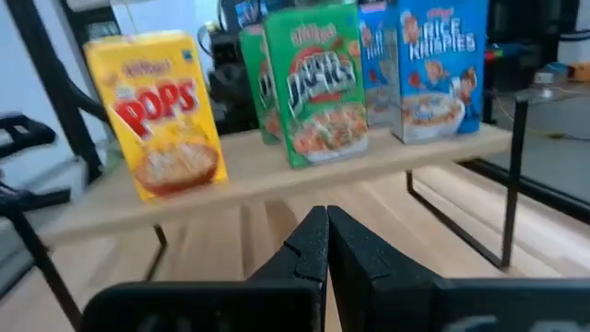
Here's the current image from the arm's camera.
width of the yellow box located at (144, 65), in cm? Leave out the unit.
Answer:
7.6
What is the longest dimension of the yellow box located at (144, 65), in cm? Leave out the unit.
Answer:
12.6
